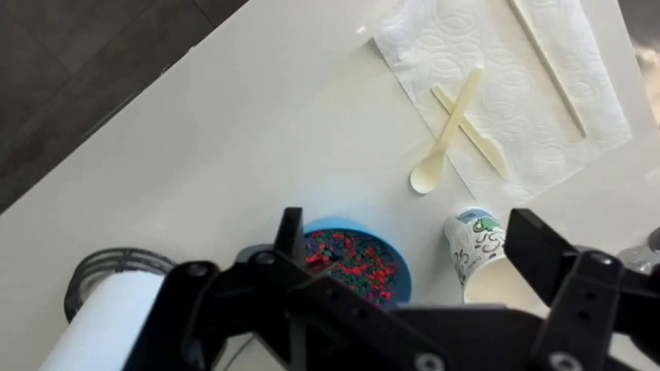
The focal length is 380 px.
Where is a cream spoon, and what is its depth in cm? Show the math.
Position in the image: (447, 135)
Opposite edges: (415, 192), (478, 87)
Size in the image = sqrt((478 - 415)^2 + (192 - 87)^2) = 122 px
Actual size: about 13.1 cm
Distance from the camera = focal length * actual size / size in the image = 380 * 13.1 / 122 = 40.8 cm
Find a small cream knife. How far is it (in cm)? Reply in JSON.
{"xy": [479, 138], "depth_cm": 41.3}
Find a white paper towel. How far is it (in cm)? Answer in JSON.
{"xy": [510, 111], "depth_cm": 40.0}
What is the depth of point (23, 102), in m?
1.250
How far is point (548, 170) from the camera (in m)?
0.432
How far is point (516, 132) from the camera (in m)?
0.411
